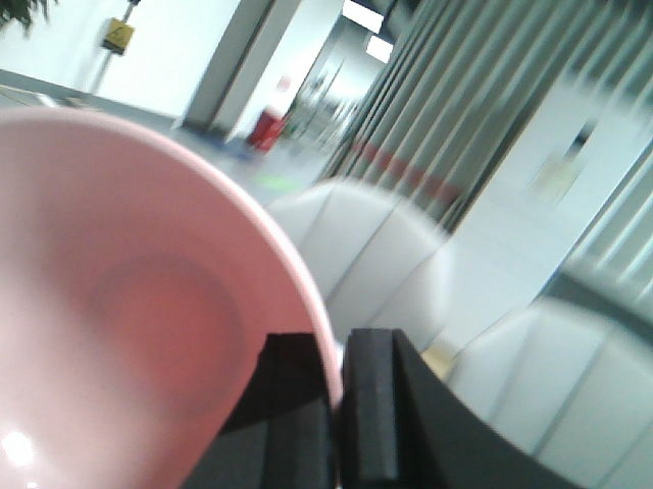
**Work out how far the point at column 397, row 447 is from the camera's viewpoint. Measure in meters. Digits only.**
0.081

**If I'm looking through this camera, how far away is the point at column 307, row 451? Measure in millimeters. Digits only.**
77

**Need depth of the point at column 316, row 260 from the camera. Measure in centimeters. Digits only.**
119.6

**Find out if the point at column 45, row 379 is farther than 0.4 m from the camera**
Nope.

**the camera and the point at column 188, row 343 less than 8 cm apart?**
Nope.

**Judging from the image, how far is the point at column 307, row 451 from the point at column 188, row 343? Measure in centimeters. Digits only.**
9.5

